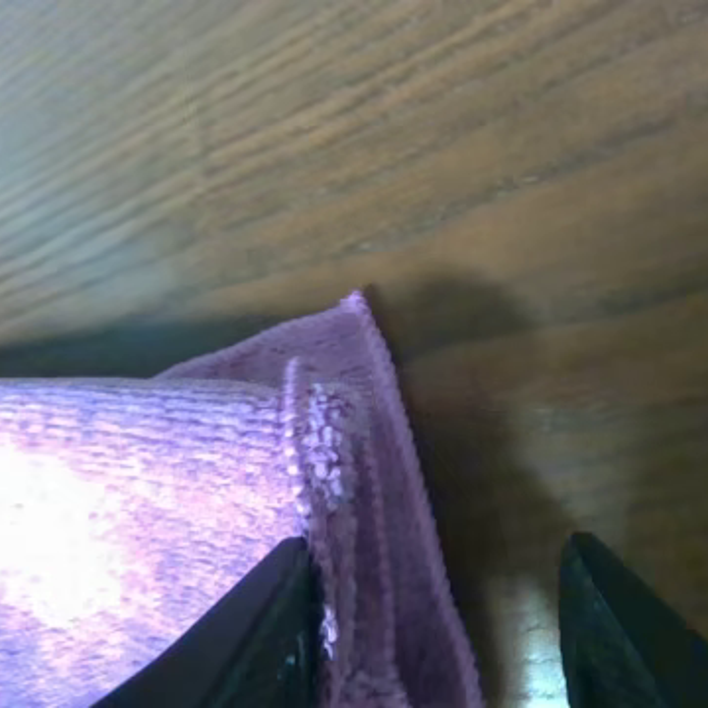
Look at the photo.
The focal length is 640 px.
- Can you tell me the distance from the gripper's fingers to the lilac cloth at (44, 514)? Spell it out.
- Ten centimetres.
